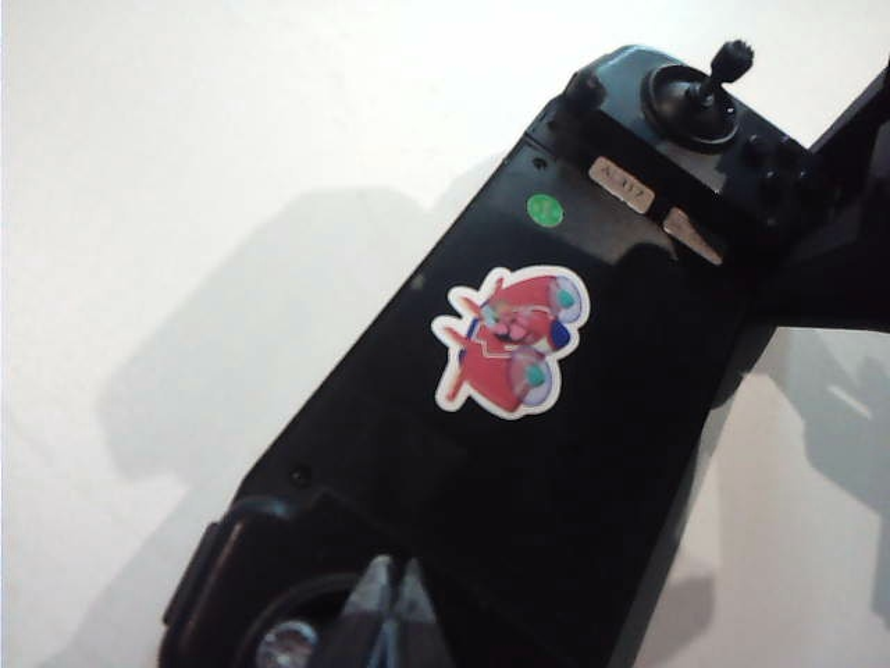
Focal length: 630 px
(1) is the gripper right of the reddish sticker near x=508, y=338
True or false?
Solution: false
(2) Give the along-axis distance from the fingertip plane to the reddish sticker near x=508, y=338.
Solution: 2.8 inches
